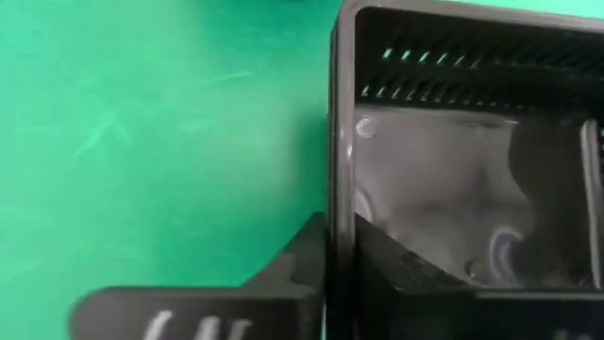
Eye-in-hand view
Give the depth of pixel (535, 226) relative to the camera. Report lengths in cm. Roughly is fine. 14 cm.
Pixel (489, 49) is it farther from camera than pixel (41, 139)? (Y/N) N.
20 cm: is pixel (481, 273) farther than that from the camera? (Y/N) N.
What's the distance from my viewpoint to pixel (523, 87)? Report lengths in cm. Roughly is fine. 13 cm.
